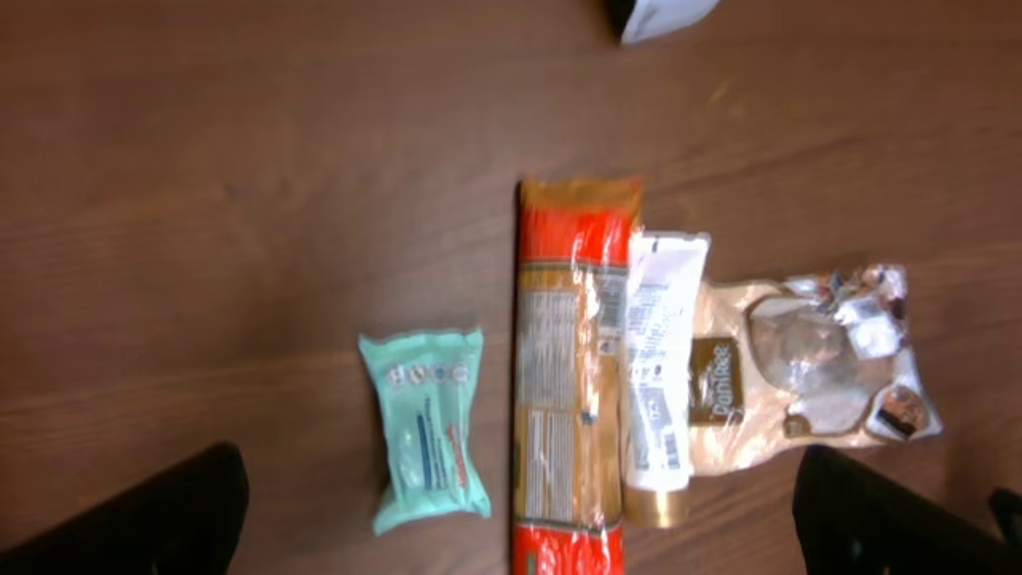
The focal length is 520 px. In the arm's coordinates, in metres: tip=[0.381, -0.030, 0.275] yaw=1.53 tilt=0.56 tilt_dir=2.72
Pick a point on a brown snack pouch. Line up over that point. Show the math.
Brown snack pouch: at (580, 213)
Spot straight below the gripper: (421, 358)
Gap right in the image: about 0.110 m
Gap up in the image: about 0.105 m
Image right, in the arm's axes = (cos(yaw), sin(yaw)) = (cos(1.53), sin(1.53)) = (0.041, 0.999)
Image up, in the arm's axes = (-sin(yaw), cos(yaw)) = (-0.999, 0.041)
Move = gap right * image right + gap up * image up = 0.110 * (0.041, 0.999) + 0.105 * (-0.999, 0.041) = (-0.100, 0.114) m
New position = tip + move = (0.381, -0.030) + (-0.100, 0.114) = (0.281, 0.084) m
Distance to move = sqrt((-0.100)^2 + 0.114^2) = 0.152 m
Lined up already (within 0.02 m)? 0.152 >= 0.02, so no
